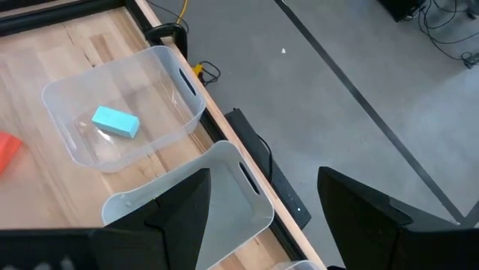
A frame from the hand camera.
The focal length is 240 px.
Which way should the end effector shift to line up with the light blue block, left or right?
Left.
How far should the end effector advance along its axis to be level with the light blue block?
27.2 cm.
